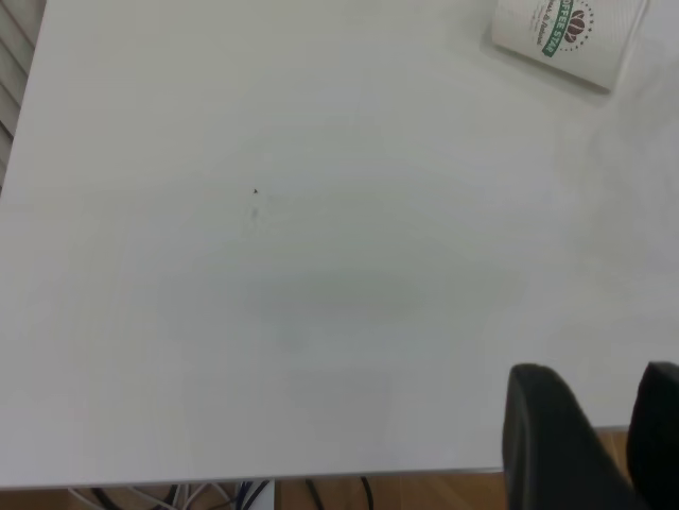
the point at (453, 102) distance to camera (millimetres): 594
nearer to lens (the point at (122, 415) / the point at (468, 48)): point at (122, 415)
direct distance the point at (213, 227)–the point at (122, 415) (millimetres): 164
the point at (479, 81) camera range (millimetres): 604
the point at (414, 44) distance from the point at (453, 102) (millimetres): 78
sensor-to-point at (526, 108) distance (millimetres): 589
